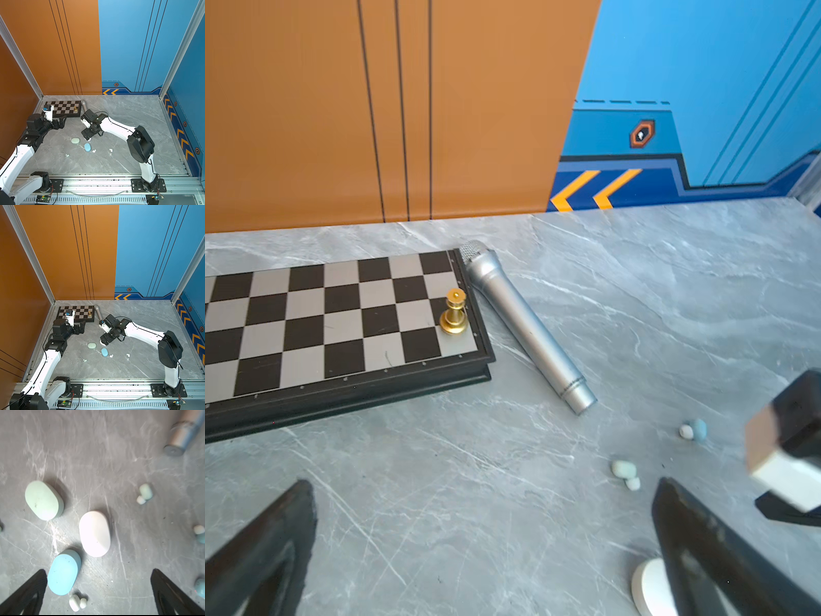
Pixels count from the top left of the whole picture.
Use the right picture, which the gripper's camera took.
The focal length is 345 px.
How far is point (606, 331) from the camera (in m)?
0.431
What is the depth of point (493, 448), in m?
0.325
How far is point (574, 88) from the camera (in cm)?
47.4
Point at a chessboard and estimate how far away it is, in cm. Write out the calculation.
Location: (302, 330)
Edges: (268, 269), (301, 420)
Apparent size = sqrt((301 - 268)^2 + (420 - 269)^2) = 155 px
True size: about 16.1 cm
Depth = focal length * true size / apparent size = 345 * 16.1 / 155 = 35.8 cm
